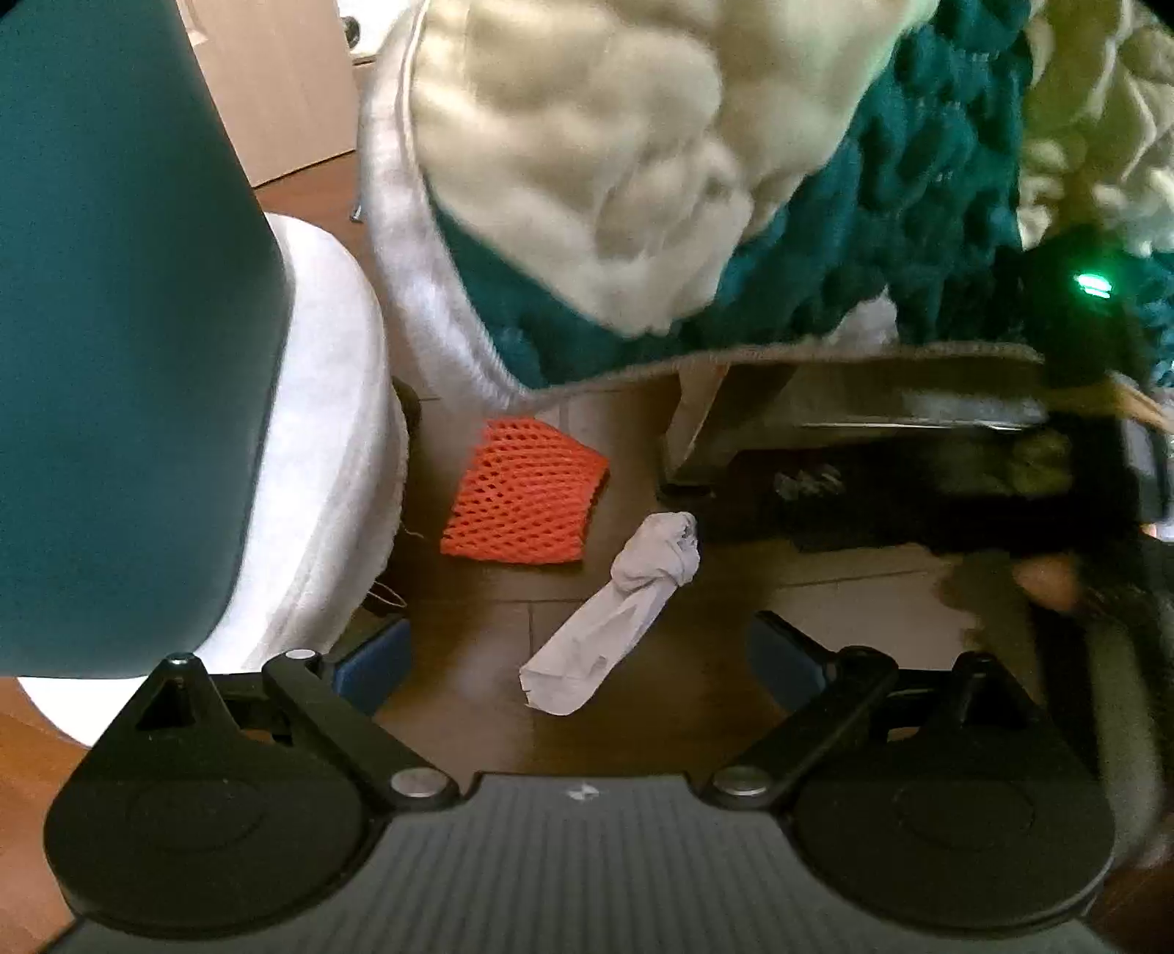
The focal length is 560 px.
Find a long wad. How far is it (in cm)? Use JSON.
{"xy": [617, 608], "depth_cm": 32.8}
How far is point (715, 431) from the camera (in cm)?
28.1
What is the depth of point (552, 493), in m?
0.348
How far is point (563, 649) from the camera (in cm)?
32.2
